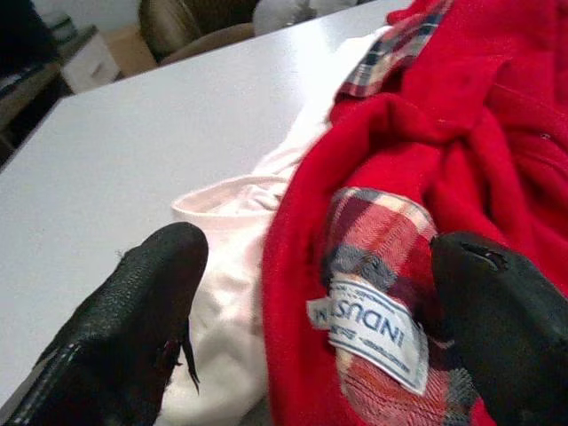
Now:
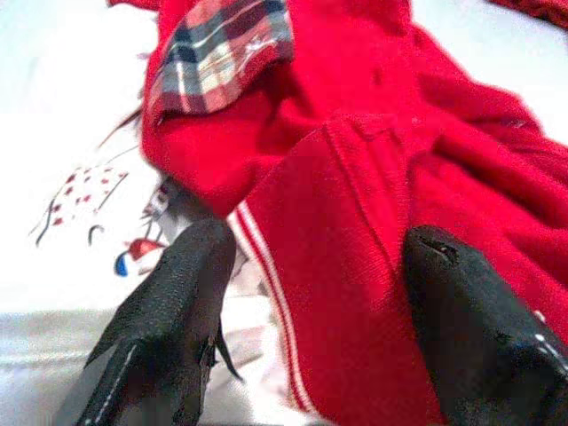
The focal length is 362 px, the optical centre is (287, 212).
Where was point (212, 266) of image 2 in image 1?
on the gripper
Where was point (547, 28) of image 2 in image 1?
out of view
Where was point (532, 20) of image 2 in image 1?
out of view
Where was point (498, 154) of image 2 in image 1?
moved
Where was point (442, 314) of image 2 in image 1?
on the gripper
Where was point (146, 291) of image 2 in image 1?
on the gripper
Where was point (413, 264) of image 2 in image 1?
on the gripper
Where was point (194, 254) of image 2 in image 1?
on the gripper
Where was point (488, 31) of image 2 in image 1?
out of view
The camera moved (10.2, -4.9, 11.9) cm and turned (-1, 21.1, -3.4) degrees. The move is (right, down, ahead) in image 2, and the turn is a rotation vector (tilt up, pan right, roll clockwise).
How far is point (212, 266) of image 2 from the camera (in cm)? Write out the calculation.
In image 1: it moves with the camera, so can't triangulate
Estimated depth ≈ 8.3 cm
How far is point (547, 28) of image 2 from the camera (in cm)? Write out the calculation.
In image 1: out of view, so can't triangulate
Estimated depth ≈ 46.3 cm
